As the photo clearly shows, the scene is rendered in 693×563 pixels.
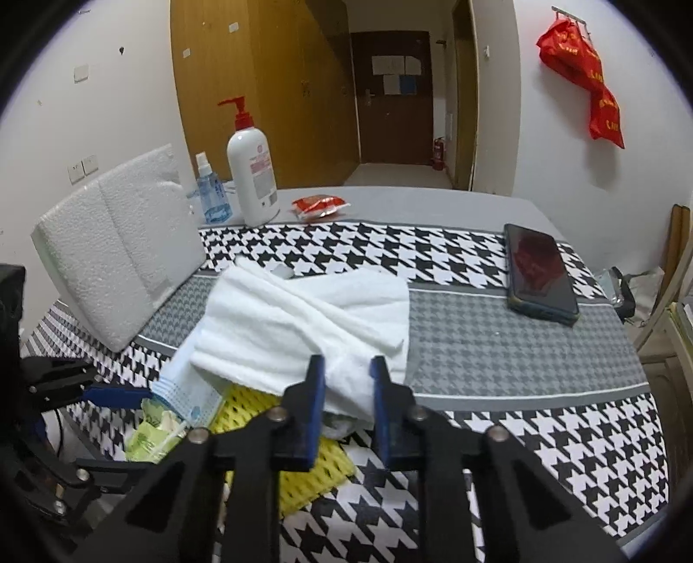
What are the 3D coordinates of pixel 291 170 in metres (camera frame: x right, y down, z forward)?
(-0.366, -0.822, 1.599)

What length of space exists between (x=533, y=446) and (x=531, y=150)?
1246 mm

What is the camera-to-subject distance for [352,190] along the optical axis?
1.461 ft

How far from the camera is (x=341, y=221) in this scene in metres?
0.350

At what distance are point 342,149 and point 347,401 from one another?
118.45 inches

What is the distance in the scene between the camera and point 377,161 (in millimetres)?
3460

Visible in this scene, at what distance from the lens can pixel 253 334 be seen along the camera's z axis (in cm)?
12.4

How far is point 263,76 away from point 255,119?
0.912 ft

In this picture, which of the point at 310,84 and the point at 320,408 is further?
the point at 310,84

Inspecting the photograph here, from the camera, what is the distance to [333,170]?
7.980 ft

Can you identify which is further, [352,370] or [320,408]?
[352,370]

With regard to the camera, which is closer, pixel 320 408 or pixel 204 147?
pixel 320 408

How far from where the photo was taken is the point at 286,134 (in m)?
1.438

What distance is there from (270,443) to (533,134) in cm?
132.8

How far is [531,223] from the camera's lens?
32.5 centimetres

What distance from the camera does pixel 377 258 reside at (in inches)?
10.83

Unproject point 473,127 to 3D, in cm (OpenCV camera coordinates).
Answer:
(118.5, -157.4, 192.4)

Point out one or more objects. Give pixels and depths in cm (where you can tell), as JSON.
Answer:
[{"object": "small spray bottle", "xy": [210, 191], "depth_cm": 38.1}, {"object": "phone", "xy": [539, 269], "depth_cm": 22.3}, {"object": "large white foam block", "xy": [117, 247]}, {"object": "folded white towel", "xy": [303, 321], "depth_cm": 12.7}, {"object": "red packet", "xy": [318, 204], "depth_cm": 34.5}, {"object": "lotion pump bottle", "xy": [254, 173], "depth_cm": 32.2}]
